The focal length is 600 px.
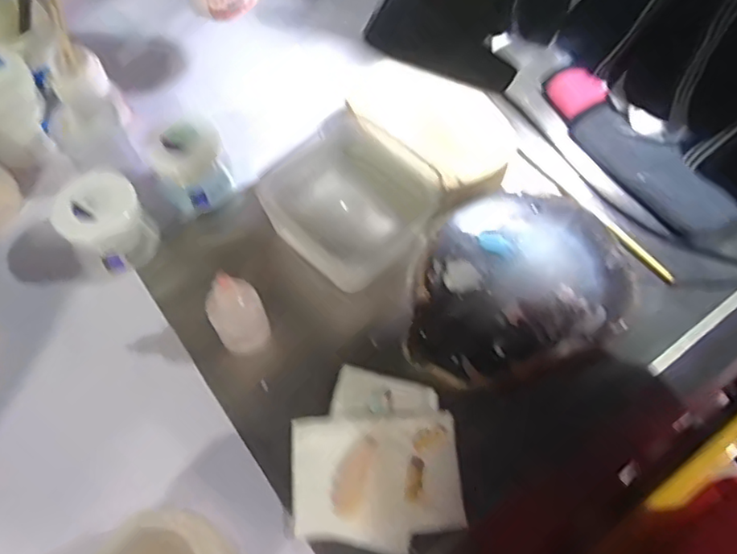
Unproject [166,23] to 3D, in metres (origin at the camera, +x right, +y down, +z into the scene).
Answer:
(-0.173, -0.217, 0.514)

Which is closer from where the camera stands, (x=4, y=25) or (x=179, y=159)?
(x=179, y=159)

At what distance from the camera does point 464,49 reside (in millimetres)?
275

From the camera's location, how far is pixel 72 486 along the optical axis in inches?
13.24

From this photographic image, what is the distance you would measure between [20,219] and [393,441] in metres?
0.299

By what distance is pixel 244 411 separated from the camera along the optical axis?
35.4cm

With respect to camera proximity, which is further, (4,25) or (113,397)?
(4,25)

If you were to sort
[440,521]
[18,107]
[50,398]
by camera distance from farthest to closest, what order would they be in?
1. [18,107]
2. [50,398]
3. [440,521]

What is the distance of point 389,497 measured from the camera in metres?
0.325

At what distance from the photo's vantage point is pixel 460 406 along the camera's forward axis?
35.2 cm

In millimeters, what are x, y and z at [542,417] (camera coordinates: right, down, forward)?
(105, 85, 361)

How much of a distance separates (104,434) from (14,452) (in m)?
0.049

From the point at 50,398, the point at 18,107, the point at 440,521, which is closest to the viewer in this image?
the point at 440,521

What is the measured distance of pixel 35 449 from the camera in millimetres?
346

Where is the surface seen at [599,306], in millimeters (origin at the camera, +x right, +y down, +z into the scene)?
(144, 18, 375)

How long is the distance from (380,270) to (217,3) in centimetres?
21.8

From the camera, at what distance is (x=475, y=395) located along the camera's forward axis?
35.2 centimetres

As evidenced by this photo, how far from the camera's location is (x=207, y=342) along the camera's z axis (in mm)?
374

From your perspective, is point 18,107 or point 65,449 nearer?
point 65,449

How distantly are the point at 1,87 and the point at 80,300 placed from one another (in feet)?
0.491

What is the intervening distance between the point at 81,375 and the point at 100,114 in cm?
17.1

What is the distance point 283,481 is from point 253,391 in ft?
0.185

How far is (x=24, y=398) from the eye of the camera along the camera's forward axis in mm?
359
